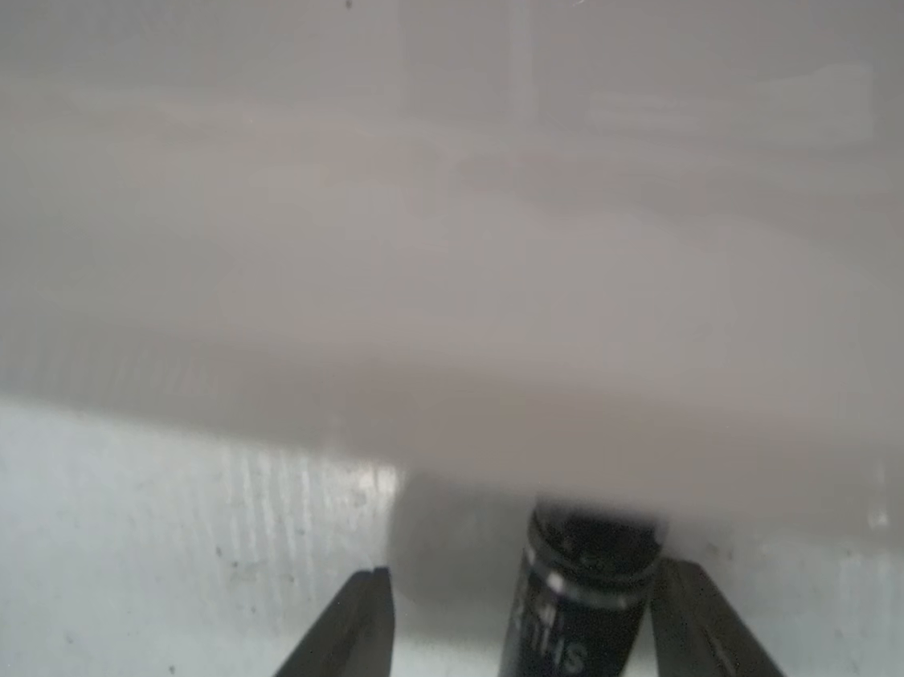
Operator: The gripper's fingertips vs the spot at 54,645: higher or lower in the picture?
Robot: Higher.
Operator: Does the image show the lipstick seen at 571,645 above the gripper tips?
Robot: No.
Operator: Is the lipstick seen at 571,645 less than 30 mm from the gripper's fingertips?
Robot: Yes.
